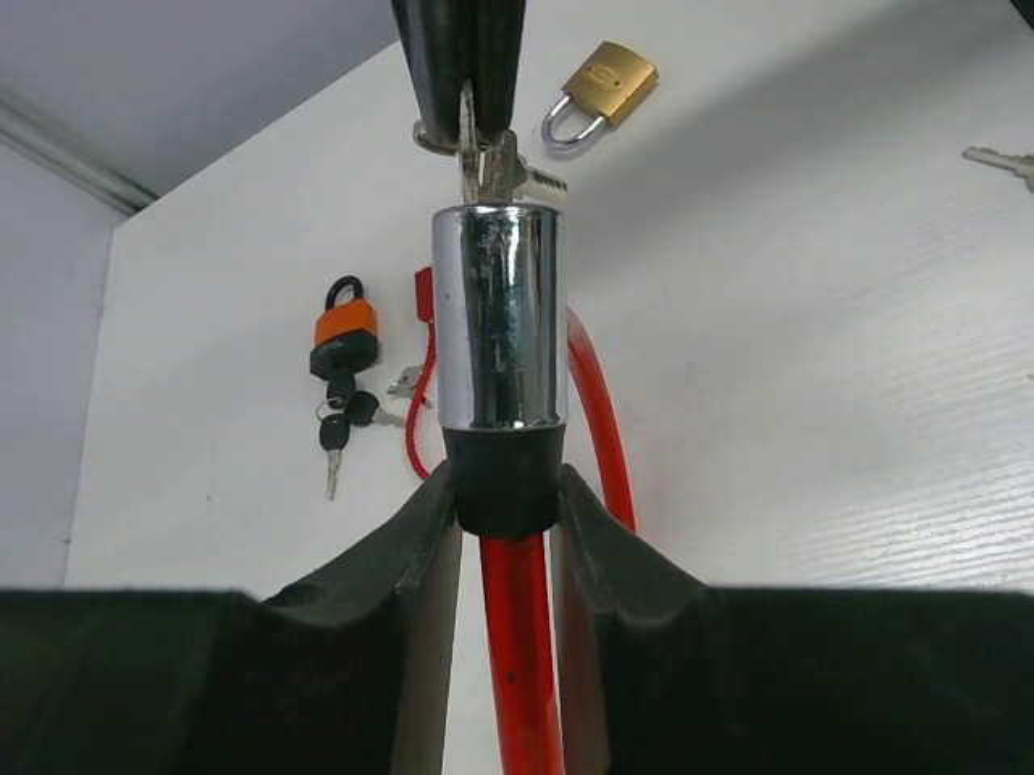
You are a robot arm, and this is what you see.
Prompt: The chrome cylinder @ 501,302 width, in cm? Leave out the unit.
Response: 2.3

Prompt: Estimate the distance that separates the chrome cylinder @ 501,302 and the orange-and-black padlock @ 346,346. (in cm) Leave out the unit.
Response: 30.6

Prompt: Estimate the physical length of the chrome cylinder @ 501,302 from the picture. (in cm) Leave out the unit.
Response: 3.7

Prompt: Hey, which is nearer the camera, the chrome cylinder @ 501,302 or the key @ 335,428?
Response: chrome cylinder

